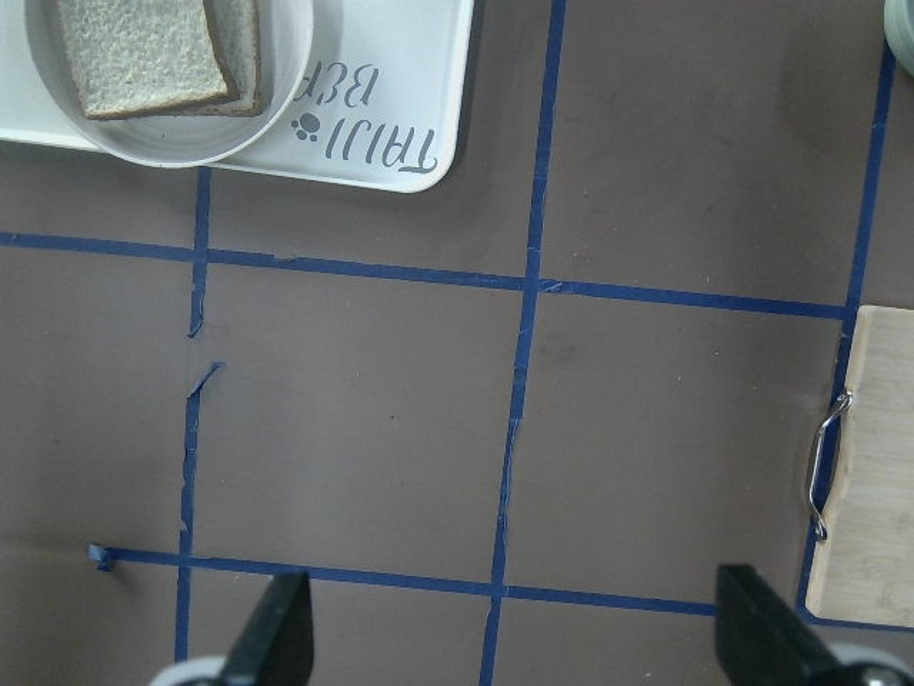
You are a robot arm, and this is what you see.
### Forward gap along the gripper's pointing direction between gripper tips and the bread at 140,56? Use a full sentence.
Projected onto the approach axis, the distance from the fingertips to the bread at 140,56 comes to 304 mm.

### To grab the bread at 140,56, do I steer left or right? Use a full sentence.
The bread at 140,56 lies to the gripper's left.

